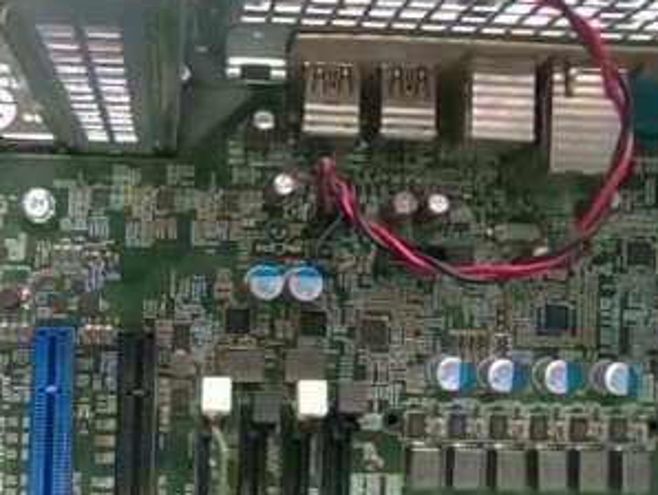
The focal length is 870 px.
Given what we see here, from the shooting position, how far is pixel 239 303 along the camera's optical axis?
0.213m

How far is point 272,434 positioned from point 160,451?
28 millimetres

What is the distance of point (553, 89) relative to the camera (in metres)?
0.200

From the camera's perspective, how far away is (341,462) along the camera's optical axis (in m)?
0.211

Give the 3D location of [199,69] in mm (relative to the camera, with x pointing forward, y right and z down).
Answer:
(198, -30, -40)

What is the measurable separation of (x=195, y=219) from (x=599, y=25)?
9.7cm

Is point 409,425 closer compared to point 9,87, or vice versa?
point 9,87

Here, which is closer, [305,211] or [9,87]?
[9,87]

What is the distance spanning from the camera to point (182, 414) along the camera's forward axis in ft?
0.680

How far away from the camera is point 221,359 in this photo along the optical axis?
0.689 ft

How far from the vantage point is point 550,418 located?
0.736 ft

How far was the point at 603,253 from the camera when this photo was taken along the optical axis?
0.759 ft

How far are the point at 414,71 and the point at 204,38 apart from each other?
0.162 feet

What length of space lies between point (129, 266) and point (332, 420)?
62mm

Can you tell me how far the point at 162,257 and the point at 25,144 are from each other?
42 mm

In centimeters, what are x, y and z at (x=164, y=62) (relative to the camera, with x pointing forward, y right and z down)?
(13.9, -2.6, -3.0)

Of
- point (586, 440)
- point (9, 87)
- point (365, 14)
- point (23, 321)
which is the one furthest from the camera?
point (586, 440)

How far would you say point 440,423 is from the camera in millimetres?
219

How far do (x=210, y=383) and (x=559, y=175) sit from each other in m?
0.091

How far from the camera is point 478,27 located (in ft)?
0.613

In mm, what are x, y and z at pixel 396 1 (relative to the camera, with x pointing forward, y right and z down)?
(171, 12, -46)

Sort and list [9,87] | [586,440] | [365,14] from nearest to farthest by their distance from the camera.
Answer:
[9,87] < [365,14] < [586,440]
